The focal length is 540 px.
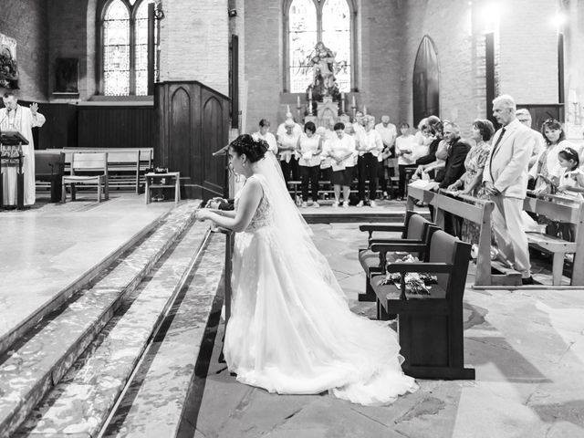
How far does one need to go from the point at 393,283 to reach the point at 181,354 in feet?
4.34

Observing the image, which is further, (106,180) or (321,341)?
(106,180)

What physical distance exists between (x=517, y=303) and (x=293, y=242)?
86.8 inches

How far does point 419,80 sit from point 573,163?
8.28 meters

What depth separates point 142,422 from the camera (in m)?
2.20

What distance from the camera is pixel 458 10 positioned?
37.1ft

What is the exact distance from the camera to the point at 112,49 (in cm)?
1580

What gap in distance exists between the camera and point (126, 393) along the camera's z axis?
2.47 meters

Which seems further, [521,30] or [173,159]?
[521,30]

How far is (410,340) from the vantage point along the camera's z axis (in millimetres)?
2924

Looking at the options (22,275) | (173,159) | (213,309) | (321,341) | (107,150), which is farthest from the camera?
(107,150)

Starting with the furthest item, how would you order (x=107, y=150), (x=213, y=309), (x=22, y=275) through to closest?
(x=107, y=150) → (x=213, y=309) → (x=22, y=275)

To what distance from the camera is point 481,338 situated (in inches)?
137

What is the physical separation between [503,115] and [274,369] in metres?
3.41

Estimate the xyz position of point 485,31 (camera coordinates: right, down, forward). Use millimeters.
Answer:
(3827, -3701, 10562)

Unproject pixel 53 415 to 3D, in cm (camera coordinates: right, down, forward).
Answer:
(-93, 77, 209)

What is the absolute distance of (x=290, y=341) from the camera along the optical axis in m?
2.80

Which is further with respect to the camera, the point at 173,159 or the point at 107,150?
the point at 107,150

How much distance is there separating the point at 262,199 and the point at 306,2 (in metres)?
14.5

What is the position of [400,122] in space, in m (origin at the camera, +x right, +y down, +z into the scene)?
(3.10, -2.76, 15.32)

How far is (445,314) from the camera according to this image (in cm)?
290

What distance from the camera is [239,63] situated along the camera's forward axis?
40.3ft

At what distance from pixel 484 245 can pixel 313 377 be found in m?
2.68
